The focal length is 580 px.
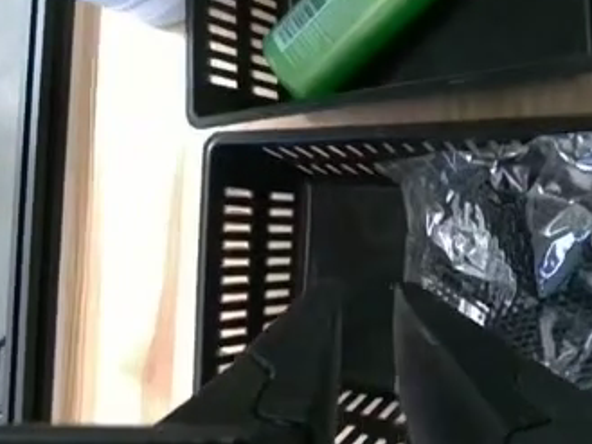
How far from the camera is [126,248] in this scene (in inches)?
12.58

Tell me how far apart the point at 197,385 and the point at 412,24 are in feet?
0.543

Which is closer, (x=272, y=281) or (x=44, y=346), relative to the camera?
(x=272, y=281)

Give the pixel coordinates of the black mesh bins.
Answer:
[452, 142]

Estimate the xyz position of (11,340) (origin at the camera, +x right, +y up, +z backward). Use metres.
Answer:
(-0.166, -0.069, -0.343)

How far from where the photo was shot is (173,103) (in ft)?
0.999

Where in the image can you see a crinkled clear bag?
(549, 238)

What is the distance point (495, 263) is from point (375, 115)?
9.1 centimetres

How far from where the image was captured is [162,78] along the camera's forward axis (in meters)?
0.309

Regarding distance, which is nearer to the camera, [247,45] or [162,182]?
[247,45]

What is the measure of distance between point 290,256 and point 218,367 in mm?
56

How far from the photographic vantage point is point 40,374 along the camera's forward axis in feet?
1.135

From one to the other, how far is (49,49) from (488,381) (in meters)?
0.340

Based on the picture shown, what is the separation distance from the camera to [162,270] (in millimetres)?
305

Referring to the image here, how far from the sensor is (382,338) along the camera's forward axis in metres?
0.235

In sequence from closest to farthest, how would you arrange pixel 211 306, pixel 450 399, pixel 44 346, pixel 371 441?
pixel 450 399, pixel 371 441, pixel 211 306, pixel 44 346

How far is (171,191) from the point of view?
30.3 centimetres

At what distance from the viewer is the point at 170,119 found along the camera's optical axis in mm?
305

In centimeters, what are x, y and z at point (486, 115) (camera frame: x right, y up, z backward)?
(7.2, 4.0, -21.9)
